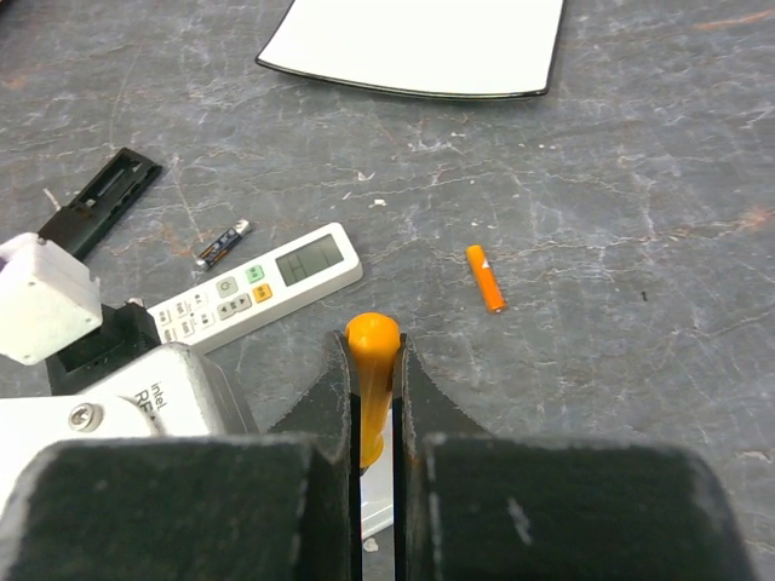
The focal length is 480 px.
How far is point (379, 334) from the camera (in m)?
0.128
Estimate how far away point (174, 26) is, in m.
0.413
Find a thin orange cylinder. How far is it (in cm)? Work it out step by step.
Position in the image: (484, 277)
Endpoints: (472, 246), (499, 311)
Size in pixels = sqrt((499 - 472)^2 + (311 - 246)^2) = 70 px
Real size ≈ 4.3 cm
Distance = focal length * real size / size in pixels = 480 * 4.3 / 70 = 29.5 cm
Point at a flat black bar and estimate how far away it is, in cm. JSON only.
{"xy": [103, 200], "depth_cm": 33.0}
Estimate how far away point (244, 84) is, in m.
0.375
